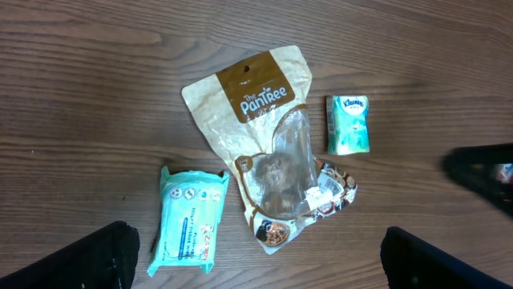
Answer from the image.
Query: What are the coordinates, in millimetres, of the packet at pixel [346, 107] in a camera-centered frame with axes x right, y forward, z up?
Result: (110, 323, 46)
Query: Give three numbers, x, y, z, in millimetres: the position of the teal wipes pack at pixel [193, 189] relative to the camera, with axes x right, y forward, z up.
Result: (-72, 293, -50)
